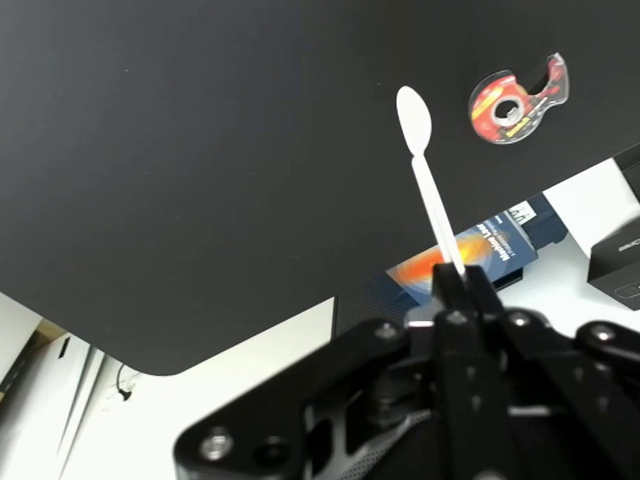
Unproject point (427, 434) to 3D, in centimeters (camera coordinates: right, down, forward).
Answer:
(1.9, 3.5, 8.9)

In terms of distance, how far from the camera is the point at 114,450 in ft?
5.355

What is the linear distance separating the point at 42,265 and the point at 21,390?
1.625 metres

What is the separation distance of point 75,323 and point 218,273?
0.238 meters

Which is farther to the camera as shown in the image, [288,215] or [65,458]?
[65,458]

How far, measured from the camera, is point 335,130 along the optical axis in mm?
495

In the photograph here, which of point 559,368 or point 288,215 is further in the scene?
point 288,215

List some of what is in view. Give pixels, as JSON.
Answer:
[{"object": "spoon", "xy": [430, 192]}]

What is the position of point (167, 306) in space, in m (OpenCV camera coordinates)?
(-0.200, 0.089, 0.694)

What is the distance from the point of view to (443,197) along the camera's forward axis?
0.536 meters

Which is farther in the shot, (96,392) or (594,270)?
(96,392)

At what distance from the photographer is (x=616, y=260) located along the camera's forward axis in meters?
0.752

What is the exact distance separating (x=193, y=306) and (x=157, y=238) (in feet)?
0.402

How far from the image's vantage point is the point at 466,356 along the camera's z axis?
0.102m

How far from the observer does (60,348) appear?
2.012m

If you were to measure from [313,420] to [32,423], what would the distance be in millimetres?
2073

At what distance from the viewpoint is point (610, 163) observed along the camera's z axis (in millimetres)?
707

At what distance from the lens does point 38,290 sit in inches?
27.23
